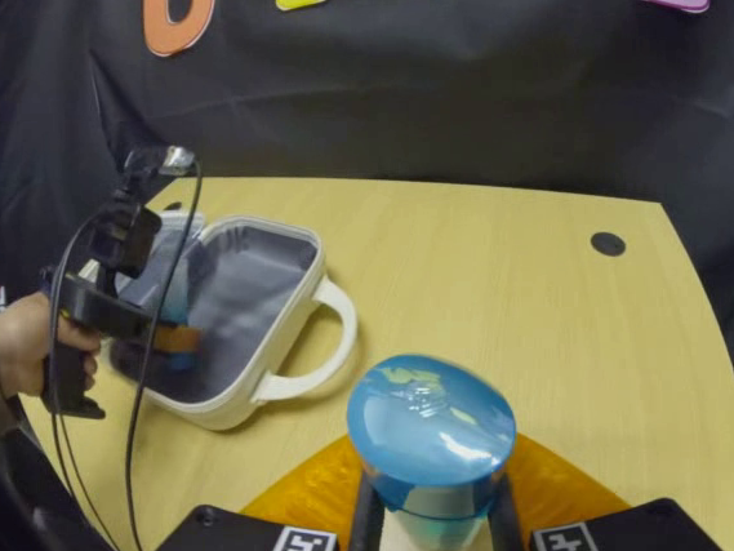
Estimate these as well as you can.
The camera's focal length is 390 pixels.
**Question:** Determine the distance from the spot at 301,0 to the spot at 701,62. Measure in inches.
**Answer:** 25.1in

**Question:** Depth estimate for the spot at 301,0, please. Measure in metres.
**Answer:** 0.466m

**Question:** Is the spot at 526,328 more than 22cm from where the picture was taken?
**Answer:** Yes

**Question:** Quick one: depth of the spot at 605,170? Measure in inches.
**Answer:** 20.2in

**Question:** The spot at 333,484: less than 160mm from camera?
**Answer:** Yes

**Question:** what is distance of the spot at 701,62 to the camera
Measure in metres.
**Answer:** 0.302m

